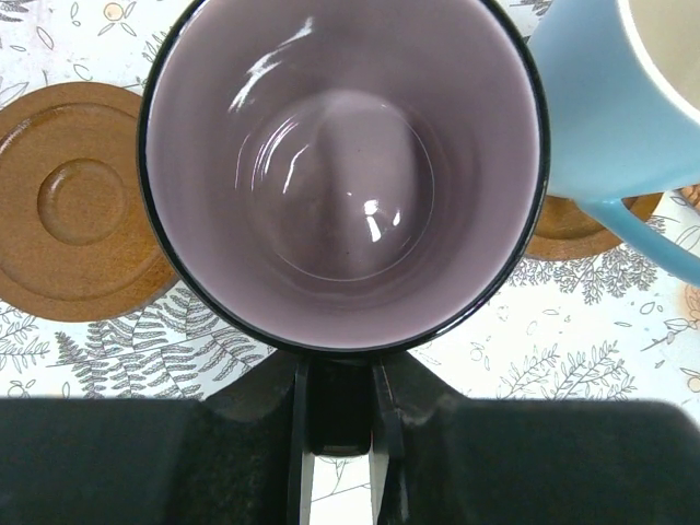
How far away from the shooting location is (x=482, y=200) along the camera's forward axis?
0.105m

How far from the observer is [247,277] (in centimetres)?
10.6

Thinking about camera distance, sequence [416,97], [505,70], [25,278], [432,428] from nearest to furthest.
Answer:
[432,428]
[505,70]
[416,97]
[25,278]

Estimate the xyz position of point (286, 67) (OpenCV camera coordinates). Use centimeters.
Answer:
(-1.7, -5.2, 11.0)

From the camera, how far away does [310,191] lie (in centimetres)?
12.7

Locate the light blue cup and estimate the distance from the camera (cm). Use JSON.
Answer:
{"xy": [611, 88], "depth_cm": 10.9}

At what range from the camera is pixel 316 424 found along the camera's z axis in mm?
98

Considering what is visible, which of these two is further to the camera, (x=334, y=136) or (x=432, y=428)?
(x=334, y=136)

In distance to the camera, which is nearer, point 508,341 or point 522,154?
point 522,154

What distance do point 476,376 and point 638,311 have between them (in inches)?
3.45

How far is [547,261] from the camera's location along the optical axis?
8.16 inches

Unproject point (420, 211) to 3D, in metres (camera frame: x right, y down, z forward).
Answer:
(0.021, -0.017, 0.130)

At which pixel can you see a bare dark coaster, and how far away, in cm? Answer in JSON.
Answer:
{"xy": [78, 202], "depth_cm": 19.3}

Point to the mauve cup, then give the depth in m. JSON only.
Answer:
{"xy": [346, 163], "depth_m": 0.126}

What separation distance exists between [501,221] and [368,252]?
0.147 feet

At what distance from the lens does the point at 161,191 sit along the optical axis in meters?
0.089

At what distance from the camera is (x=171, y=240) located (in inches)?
3.51

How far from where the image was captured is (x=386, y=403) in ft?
0.239

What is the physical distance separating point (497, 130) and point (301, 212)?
59 millimetres

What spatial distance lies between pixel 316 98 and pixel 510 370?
15.4 centimetres
